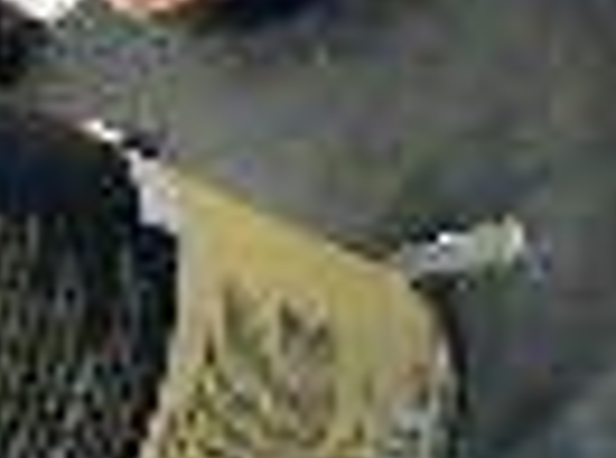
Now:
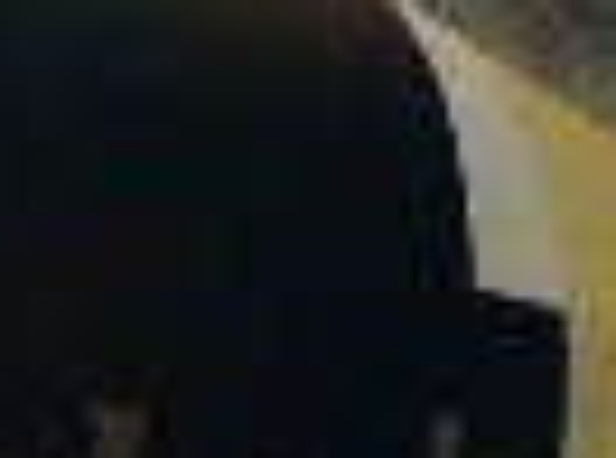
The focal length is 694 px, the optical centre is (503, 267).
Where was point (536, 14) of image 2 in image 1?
[225, 66]
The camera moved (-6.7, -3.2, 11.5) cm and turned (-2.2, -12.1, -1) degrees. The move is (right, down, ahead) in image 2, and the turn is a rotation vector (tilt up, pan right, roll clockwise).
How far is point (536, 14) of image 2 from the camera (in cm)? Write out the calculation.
In image 1: (225, 66)
Lens distortion: too large to triangulate
Estimated depth ≈ 18.6 cm
